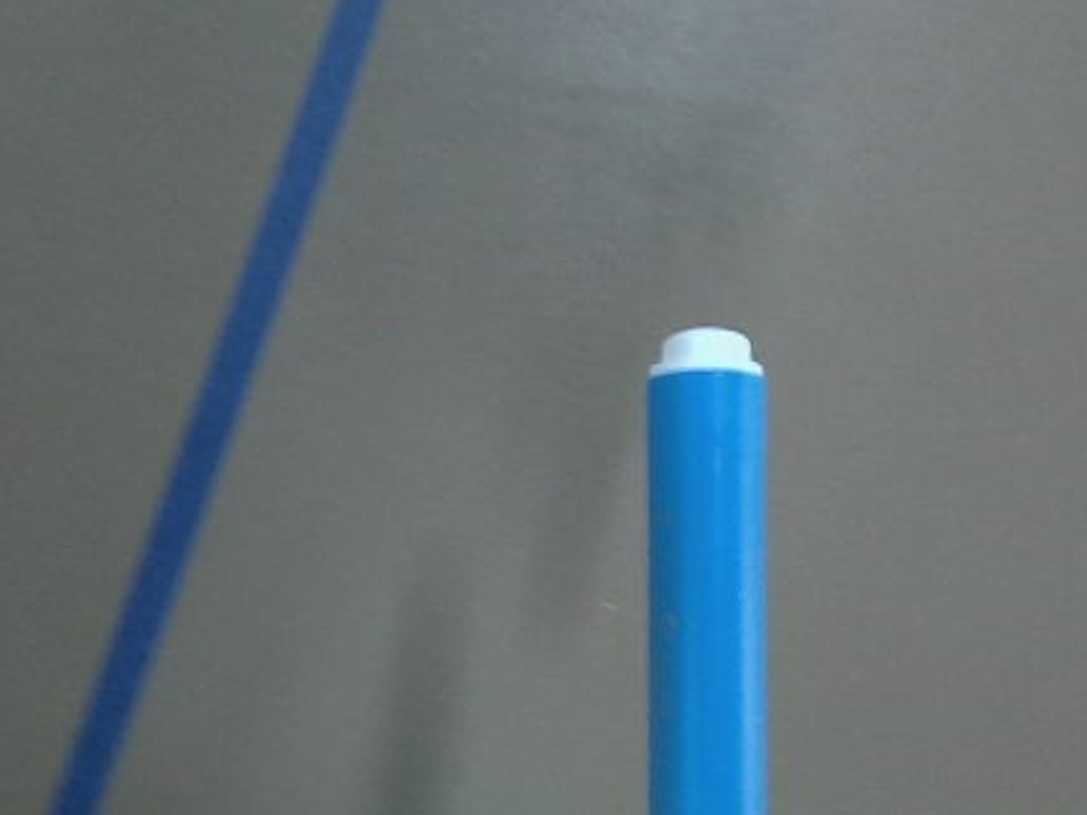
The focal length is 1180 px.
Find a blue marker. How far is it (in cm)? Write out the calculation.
Location: (703, 393)
Edges: (649, 712), (763, 711)
Apparent size = sqrt((763 - 649)**2 + (712 - 711)**2) = 114 px
Physical size ~ 1.4 cm
Depth = focal length * physical size / apparent size = 1180 * 1.4 / 114 = 14.5 cm
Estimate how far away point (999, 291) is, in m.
0.298
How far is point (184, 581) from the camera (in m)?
0.269
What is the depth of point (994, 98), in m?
0.296
